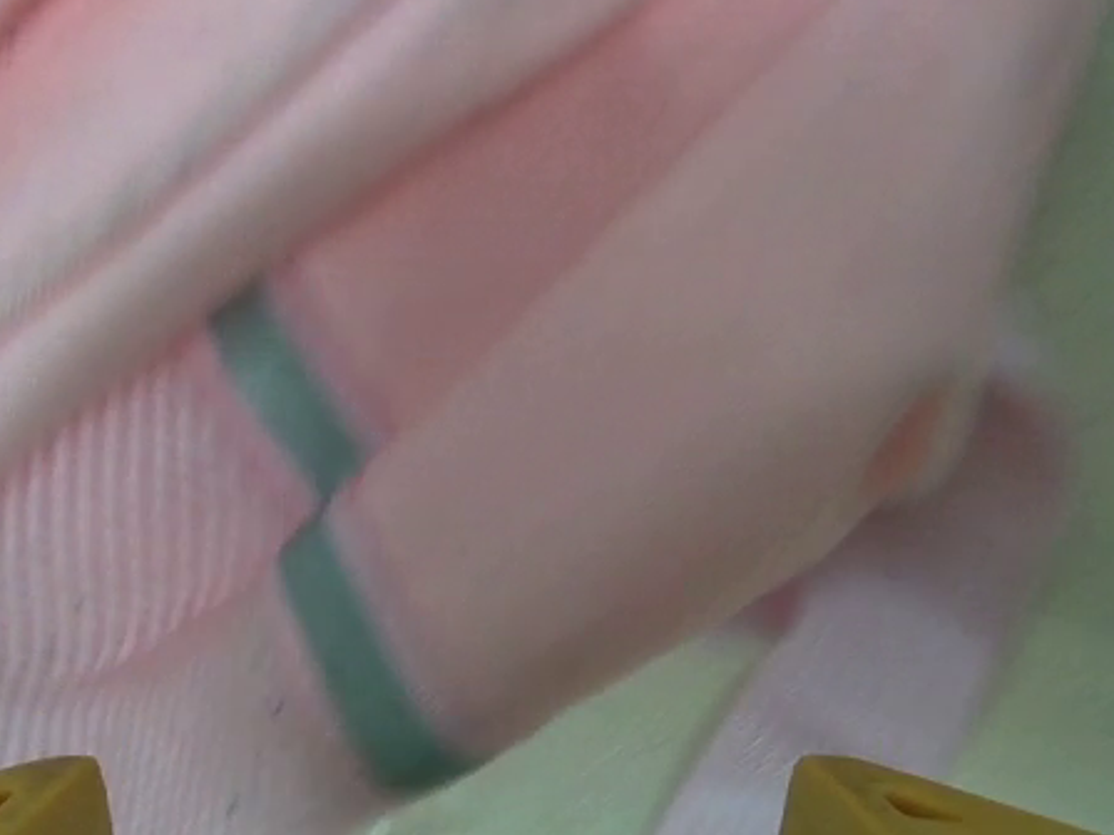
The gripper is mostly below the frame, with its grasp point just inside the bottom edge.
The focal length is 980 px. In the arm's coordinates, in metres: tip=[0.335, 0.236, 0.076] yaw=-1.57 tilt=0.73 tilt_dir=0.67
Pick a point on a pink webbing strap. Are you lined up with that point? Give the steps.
Pink webbing strap: pixel (888, 657)
Where the gripper would land if it went straight down: (651, 723)
Error right in the image ≈ 0.033 m
Error up in the image ≈ 0.011 m
Image right, in the arm's axes = (cos(yaw), sin(yaw)) = (cos(-1.57), sin(-1.57)) = (0.001, -1.000)
Image up, in the arm's axes = (-sin(yaw), cos(yaw)) = (1.000, 0.001)
Move = error right × image right + error up × image up = 0.033 × (0.001, -1.000) + 0.011 × (1.000, 0.001) = (0.011, -0.033) m
Goal = tip + move = (0.335, 0.236) + (0.011, -0.033) = (0.346, 0.203) m
Distance to move = √(0.011² + (-0.033)²) = 0.035 m
Lined up (within 0.02 m)? 0.035 ≥ 0.02, so no
